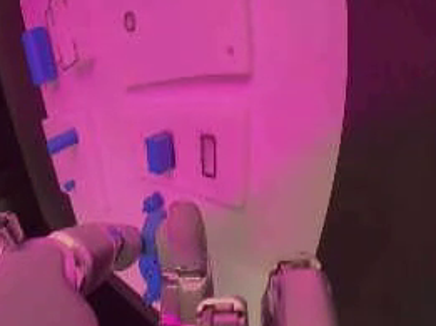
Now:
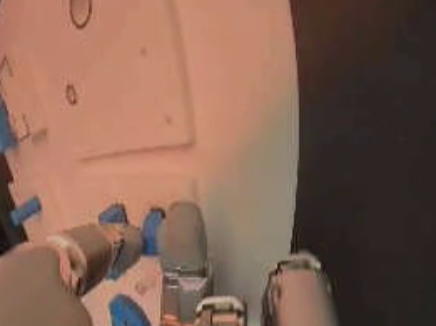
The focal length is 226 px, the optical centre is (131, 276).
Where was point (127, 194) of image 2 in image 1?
[177, 125]
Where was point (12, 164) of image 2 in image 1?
[50, 96]
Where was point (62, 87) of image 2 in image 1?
[120, 15]
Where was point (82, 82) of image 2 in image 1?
[143, 11]
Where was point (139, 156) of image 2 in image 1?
[194, 86]
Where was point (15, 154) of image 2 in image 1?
[56, 85]
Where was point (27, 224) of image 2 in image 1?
[59, 157]
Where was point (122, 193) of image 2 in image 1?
[172, 123]
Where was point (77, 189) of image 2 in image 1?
[121, 119]
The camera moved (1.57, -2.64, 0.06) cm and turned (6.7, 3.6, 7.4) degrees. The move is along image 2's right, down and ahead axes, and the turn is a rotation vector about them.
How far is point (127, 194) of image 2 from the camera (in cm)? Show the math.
Same point in image 1: (177, 125)
Lens distortion: too large to triangulate
Depth by eye ≈ 15.8 cm
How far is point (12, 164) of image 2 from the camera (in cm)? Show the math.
Same point in image 1: (50, 96)
Lens distortion: too large to triangulate
Depth by eye ≈ 30.5 cm
